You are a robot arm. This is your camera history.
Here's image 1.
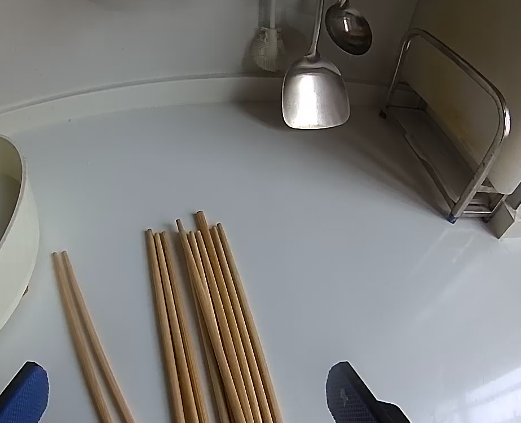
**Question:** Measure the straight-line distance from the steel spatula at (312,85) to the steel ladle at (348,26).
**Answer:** About 93 millimetres

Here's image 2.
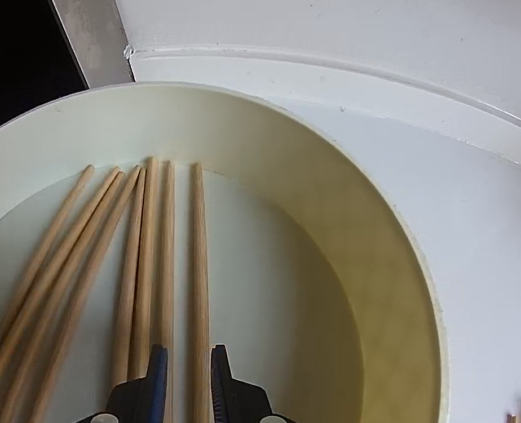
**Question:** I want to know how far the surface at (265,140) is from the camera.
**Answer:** About 173 millimetres

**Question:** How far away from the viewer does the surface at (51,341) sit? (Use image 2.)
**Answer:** About 141 millimetres

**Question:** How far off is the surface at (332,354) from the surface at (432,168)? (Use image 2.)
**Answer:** About 187 millimetres

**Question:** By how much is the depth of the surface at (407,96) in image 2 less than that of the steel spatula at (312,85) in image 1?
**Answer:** 136 millimetres

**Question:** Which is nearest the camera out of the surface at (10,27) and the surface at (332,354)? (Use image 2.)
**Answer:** The surface at (332,354)

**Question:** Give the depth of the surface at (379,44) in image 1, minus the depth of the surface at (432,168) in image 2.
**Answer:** 197 millimetres

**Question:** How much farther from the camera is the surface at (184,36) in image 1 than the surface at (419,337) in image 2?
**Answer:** 305 millimetres

